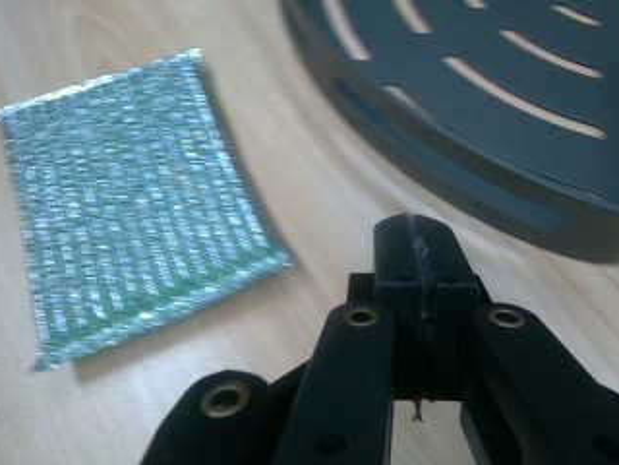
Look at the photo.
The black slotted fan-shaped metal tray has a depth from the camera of 21.4 cm.
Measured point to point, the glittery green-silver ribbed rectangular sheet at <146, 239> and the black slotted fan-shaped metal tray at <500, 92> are 18.0 cm apart.
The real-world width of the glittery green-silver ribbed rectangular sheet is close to 9.0 cm.
